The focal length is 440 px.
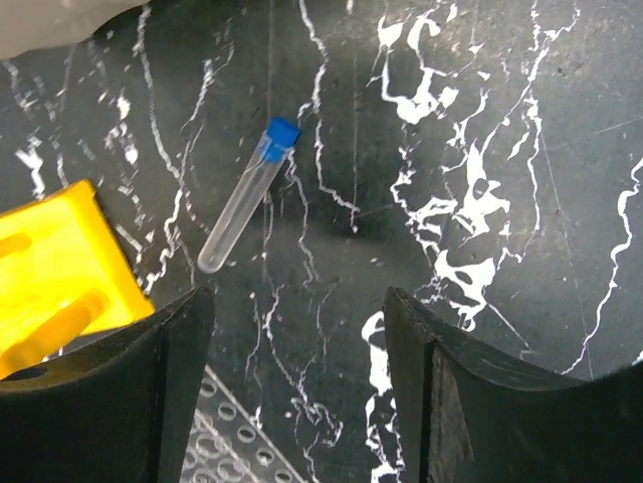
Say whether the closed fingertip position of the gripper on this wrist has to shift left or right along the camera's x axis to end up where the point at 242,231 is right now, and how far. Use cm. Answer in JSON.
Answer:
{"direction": "left", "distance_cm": 3.0}

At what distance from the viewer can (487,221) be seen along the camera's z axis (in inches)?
7.66

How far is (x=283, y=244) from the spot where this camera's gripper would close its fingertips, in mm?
69

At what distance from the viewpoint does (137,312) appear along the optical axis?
0.233 meters

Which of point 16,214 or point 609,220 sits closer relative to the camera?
point 609,220

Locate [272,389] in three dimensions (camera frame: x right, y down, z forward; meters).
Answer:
(-0.028, 0.085, 0.249)

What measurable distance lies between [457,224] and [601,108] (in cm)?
7.1

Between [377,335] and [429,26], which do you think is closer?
[429,26]

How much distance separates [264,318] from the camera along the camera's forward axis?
0.761 ft

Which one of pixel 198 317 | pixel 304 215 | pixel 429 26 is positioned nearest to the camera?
pixel 198 317

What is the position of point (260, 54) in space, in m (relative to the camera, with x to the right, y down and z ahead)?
(-0.026, -0.079, 0.184)

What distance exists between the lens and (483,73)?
0.569 ft

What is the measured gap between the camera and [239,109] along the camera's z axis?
19.4 cm

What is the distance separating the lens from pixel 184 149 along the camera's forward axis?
0.673 feet

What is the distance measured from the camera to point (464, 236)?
19.9cm

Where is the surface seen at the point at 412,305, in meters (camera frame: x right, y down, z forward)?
(0.026, 0.018, 0.123)

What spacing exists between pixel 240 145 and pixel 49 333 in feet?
0.387

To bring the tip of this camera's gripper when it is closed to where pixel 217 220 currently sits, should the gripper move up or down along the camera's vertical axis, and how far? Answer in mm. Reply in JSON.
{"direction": "up", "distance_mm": 29}

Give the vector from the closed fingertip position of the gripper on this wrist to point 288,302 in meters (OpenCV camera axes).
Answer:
(-0.008, 0.012, 0.077)

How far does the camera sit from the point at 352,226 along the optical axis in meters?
0.206

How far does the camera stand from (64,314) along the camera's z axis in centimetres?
20.1

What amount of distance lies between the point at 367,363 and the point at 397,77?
142 mm

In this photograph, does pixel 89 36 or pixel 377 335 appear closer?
pixel 89 36

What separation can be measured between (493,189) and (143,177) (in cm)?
16.5

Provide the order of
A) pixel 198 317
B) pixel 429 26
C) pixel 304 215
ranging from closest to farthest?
pixel 198 317, pixel 429 26, pixel 304 215

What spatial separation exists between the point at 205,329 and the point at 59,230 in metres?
0.125

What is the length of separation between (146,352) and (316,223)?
0.125 metres
